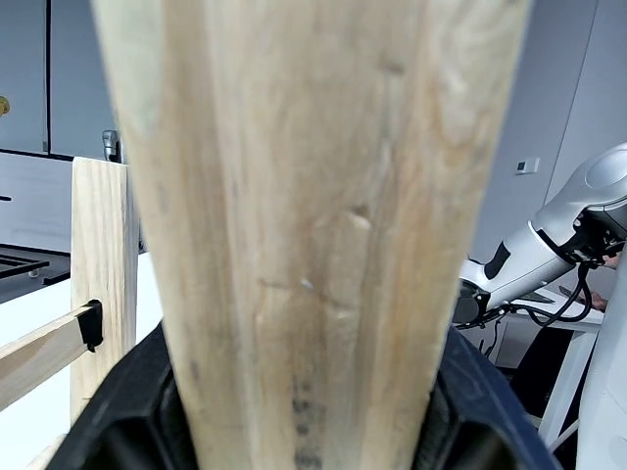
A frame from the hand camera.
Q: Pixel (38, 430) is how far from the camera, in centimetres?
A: 25.5 centimetres.
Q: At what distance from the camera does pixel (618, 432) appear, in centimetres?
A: 20.5 centimetres.
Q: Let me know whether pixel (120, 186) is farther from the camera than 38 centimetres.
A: Nope.
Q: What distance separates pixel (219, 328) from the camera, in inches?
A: 2.1 inches.
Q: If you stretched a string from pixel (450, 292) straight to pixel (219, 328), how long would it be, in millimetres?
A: 41 millimetres.
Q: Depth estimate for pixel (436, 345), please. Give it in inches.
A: 2.2 inches.
